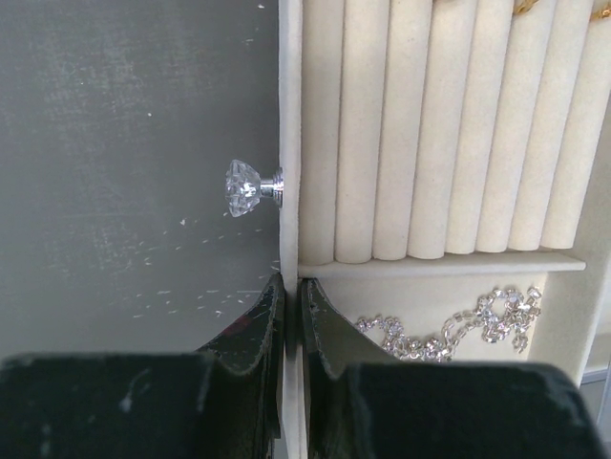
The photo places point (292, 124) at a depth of 0.132 m.
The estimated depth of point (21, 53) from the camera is 0.158 m.
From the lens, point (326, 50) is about 0.160 m away.
